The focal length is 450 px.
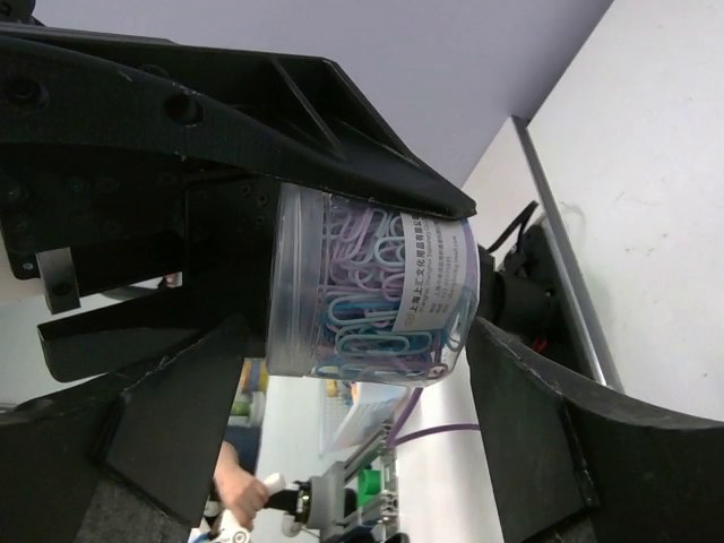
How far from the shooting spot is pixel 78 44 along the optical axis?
0.105 meters

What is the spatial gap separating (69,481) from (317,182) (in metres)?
0.081

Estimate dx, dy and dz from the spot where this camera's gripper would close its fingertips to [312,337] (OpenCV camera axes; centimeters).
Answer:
(-0.9, -0.1, -3.6)

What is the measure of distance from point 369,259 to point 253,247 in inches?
3.45

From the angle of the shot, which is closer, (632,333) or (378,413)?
(632,333)

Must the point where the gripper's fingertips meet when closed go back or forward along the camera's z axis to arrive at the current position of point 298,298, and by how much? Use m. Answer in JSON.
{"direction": "back", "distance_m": 0.041}

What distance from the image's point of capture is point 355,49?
551 mm

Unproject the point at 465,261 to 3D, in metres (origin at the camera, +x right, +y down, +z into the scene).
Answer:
(0.025, -0.002, 0.118)

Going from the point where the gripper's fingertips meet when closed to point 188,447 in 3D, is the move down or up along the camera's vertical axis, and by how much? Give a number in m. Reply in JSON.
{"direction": "down", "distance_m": 0.023}

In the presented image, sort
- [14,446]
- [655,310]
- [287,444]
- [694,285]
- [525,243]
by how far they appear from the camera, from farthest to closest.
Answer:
[287,444]
[525,243]
[655,310]
[694,285]
[14,446]

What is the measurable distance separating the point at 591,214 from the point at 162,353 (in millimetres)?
433

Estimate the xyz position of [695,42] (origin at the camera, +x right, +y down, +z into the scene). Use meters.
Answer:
(0.264, -0.185, 0.357)

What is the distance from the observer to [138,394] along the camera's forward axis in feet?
0.267

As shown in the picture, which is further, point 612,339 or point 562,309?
point 562,309

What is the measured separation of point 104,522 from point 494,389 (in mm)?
86

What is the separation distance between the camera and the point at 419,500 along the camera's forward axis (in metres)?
0.687

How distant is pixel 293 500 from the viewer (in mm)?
975

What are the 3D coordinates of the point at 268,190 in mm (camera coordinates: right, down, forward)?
(-40, -31, 173)

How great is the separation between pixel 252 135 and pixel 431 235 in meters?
0.053

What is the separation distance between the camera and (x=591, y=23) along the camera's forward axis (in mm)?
518

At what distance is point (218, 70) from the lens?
129 mm

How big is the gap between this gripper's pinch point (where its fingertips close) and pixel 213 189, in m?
0.069

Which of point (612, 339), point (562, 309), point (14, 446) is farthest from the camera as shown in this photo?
point (562, 309)

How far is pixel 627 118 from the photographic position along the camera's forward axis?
1.357 feet

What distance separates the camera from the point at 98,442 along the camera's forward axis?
6.9 centimetres

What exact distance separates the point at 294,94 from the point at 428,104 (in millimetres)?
518

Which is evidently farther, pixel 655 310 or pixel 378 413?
pixel 378 413
